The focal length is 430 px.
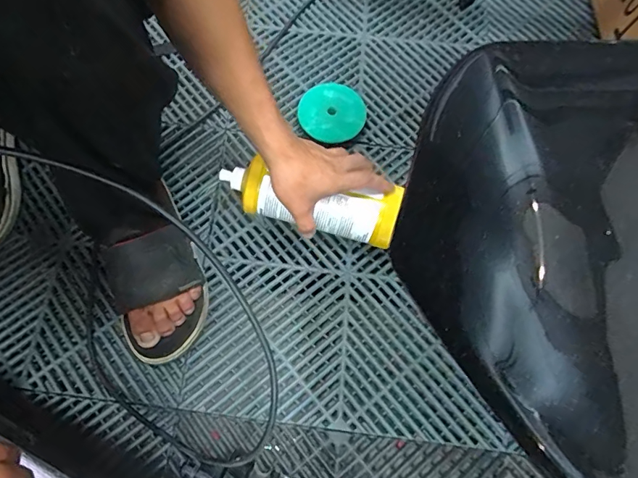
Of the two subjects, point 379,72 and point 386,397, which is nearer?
point 386,397

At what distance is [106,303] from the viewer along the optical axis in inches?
21.74

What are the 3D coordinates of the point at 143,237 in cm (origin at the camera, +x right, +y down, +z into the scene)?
(-21.0, -0.2, 49.4)

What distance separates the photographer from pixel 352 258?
2.023 ft

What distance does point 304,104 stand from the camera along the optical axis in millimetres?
664

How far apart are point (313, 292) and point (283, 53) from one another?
405mm

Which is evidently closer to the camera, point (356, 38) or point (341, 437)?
point (341, 437)

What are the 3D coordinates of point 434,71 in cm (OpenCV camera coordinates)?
(18.2, -26.9, 72.0)

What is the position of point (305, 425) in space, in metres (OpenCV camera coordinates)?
(-0.018, 0.229, 0.533)

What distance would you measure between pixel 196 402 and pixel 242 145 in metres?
0.37

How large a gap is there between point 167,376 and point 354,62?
1.865 ft

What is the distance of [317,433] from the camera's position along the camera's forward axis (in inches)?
20.83

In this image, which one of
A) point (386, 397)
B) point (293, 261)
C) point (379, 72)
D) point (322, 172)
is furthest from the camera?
point (379, 72)

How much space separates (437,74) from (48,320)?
0.69 metres

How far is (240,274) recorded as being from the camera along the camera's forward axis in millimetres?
594

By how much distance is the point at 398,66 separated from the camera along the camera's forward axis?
28.66 inches

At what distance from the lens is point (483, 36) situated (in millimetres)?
762

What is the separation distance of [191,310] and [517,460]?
430mm

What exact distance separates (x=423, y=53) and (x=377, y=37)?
81mm

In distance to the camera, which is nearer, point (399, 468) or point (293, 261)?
point (399, 468)

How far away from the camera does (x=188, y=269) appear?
525mm

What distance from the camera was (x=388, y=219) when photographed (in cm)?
56.3

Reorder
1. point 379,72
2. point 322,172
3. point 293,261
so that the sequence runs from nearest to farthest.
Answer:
point 322,172 < point 293,261 < point 379,72
